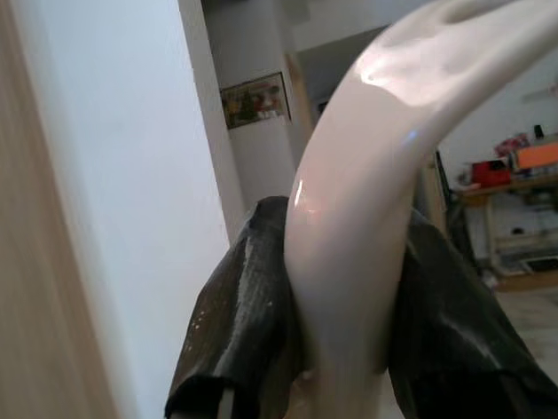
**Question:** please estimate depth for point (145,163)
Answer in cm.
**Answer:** 85.0 cm

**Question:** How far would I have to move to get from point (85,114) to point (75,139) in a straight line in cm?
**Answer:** 6.9 cm

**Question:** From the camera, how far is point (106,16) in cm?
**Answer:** 82.6 cm

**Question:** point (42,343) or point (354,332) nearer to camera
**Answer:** Point (354,332)

